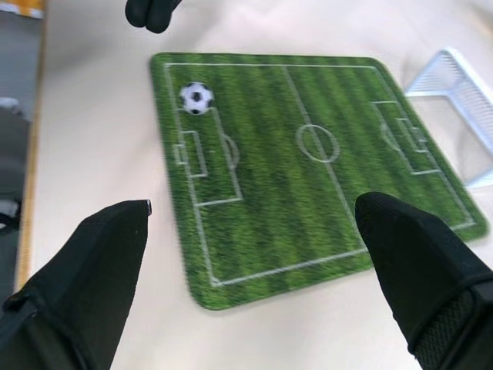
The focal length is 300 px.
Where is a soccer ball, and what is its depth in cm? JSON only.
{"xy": [196, 95], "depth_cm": 21.7}
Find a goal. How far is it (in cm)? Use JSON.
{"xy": [454, 86], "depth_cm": 30.9}
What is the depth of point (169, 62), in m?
0.25
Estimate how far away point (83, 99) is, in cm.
21.3
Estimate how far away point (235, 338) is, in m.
0.16
